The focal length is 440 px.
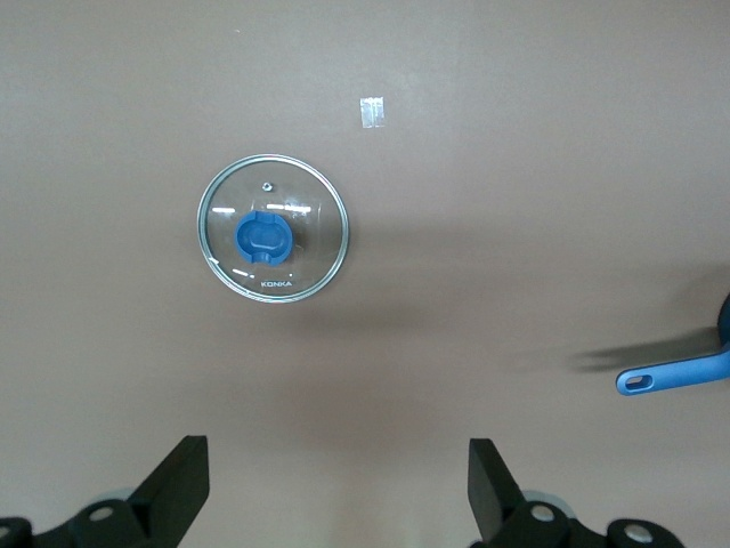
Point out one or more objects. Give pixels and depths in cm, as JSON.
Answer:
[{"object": "lid", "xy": [272, 228], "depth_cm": 45.6}]

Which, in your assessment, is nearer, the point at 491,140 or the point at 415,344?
the point at 491,140

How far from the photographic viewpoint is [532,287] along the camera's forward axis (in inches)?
20.85

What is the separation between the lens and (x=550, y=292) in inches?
20.93

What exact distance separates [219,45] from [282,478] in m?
0.537

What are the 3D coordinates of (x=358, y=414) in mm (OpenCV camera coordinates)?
(-13, 177, 575)

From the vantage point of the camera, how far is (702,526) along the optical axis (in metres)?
0.629

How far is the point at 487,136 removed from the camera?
1.579ft

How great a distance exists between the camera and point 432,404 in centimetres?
57.2

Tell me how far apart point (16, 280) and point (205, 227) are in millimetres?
241

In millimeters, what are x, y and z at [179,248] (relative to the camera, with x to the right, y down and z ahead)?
(-220, -36, 512)

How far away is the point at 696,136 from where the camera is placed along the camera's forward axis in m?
0.483

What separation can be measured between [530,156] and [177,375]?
499 mm

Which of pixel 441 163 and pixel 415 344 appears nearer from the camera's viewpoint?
pixel 441 163

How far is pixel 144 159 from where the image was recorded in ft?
1.589

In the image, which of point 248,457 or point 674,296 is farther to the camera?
point 248,457

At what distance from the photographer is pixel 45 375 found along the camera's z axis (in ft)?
1.824

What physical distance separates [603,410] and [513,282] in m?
0.222
